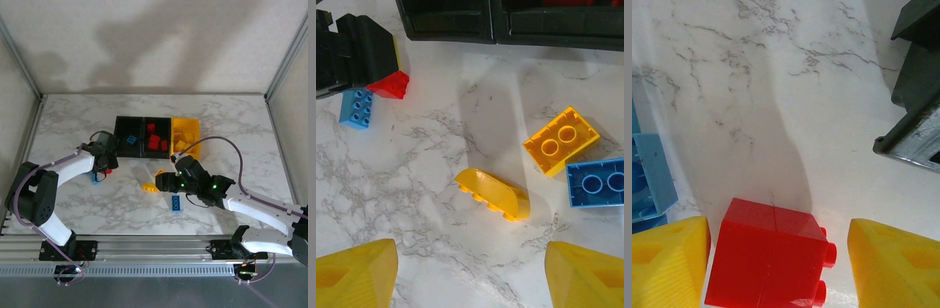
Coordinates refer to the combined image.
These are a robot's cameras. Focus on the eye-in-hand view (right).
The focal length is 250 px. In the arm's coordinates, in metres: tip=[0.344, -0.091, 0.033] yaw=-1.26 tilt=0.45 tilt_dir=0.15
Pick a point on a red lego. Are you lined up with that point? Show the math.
Red lego: pixel (765, 256)
Spot straight below the gripper: (779, 231)
Offset right in the picture ≈ -0.005 m
Offset up in the picture ≈ -0.006 m
Picture right, in the arm's axes = (cos(yaw), sin(yaw)) = (cos(-1.26), sin(-1.26)) = (0.306, -0.952)
Picture up, in the arm's axes = (-sin(yaw), cos(yaw)) = (0.952, 0.306)
Move = offset right · picture right + offset up · picture up = -0.005 · (0.306, -0.952) + (-0.006) · (0.952, 0.306) = (-0.007, 0.003) m
Target = tip + move = (0.344, -0.091) + (-0.007, 0.003) = (0.337, -0.088) m
Distance to move = √((-0.007)² + 0.003²) = 0.008 m
Lined up (within 0.02 m)? 0.008 < 0.02, so yes
